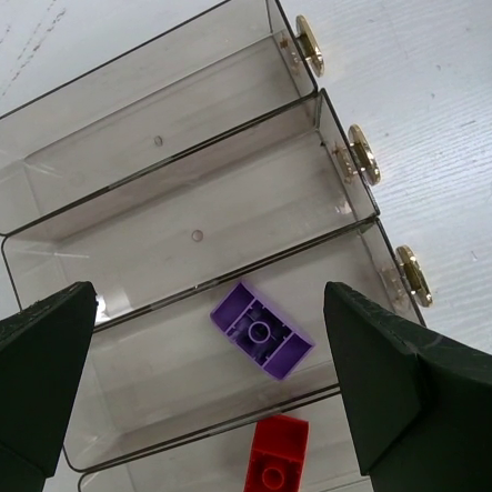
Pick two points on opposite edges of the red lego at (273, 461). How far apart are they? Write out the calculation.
Real span ≈ 3.2 cm
Edge pixels: (249, 457), (302, 466)
Span in the image = √((302 - 249)² + (466 - 457)²) = 54 px
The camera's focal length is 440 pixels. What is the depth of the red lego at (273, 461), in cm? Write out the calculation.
Depth = focal length · real span / span in the image = 440 · 3.2 / 54 = 26.1 cm
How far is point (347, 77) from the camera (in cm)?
30.6
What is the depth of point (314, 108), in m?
0.27
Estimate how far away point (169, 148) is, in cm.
32.9
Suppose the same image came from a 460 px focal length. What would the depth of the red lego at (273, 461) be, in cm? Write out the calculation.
Depth = focal length · real span / span in the image = 460 · 3.2 / 54 = 27.3 cm
